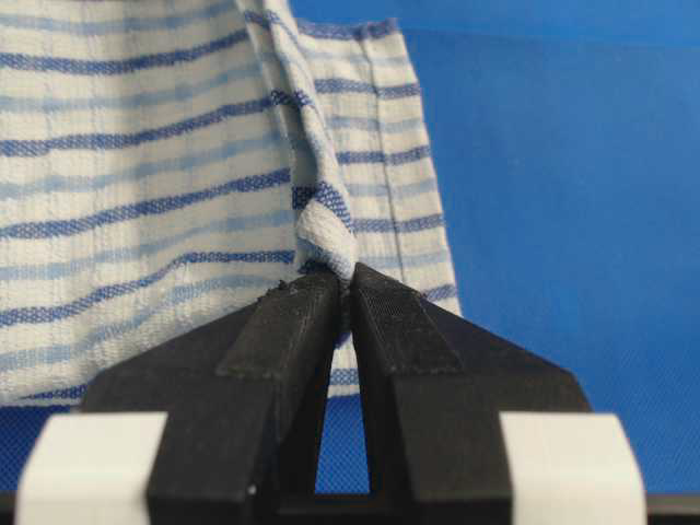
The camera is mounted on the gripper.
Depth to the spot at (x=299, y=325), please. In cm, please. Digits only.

11.5

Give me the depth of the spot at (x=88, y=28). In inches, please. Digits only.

8.9

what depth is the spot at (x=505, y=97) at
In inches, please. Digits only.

10.8

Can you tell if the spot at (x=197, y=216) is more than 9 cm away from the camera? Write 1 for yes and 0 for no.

1

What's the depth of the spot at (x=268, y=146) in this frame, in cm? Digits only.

20.7

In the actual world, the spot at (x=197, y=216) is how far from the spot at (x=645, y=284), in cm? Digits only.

16.2

